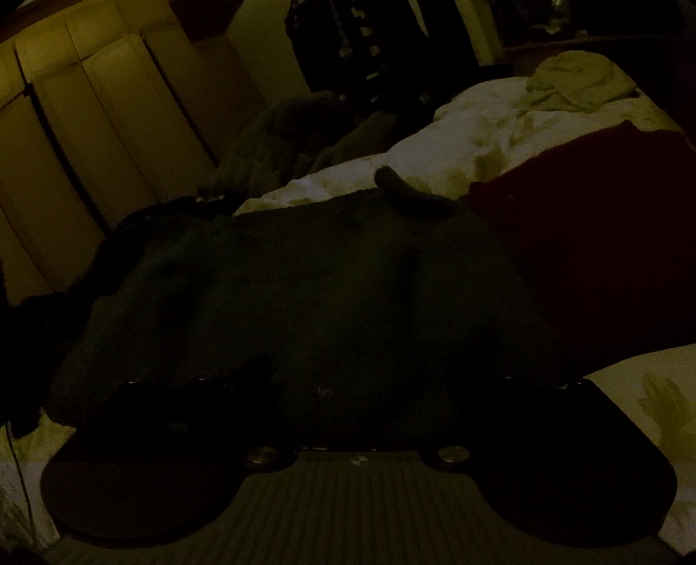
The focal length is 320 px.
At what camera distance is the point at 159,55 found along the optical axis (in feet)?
4.321

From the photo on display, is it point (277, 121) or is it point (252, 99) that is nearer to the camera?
point (277, 121)

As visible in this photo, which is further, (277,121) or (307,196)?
(277,121)

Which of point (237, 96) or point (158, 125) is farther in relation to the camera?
point (237, 96)

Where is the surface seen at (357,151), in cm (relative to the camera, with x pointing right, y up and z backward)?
(0.5, 26.6, -61.9)

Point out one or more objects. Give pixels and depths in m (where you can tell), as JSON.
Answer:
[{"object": "pale bed sheet", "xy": [479, 130], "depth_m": 0.535}, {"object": "dark garment", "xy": [313, 295]}]

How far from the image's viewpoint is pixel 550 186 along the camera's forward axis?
0.245 metres

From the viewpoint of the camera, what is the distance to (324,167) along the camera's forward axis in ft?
2.013

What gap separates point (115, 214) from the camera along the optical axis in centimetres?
124.0

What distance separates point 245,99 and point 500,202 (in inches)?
108.94

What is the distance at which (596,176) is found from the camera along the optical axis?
0.216 metres

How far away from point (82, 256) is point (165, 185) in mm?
583

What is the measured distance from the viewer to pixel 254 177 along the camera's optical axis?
2.011 ft

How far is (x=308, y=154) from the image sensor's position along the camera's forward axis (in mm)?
665

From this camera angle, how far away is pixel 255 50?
2190mm

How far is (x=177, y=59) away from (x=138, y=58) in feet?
0.862

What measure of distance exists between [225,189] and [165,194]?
114.6 centimetres

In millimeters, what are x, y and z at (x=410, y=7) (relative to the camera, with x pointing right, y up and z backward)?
(307, 1529, -1296)
